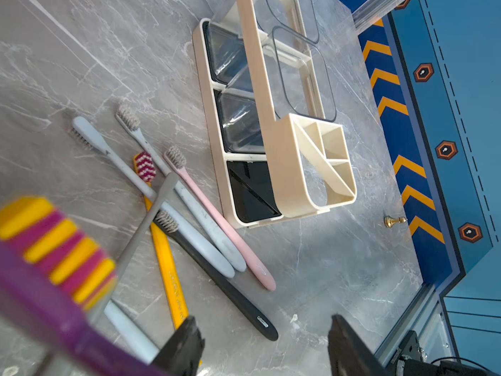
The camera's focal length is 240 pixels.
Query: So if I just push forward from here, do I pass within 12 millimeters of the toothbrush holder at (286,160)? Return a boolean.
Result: False
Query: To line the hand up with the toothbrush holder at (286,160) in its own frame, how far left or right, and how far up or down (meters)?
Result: Right by 0.016 meters / up by 0.024 meters.
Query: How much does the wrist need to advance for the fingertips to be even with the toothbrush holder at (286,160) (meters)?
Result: Approximately 0.116 meters.
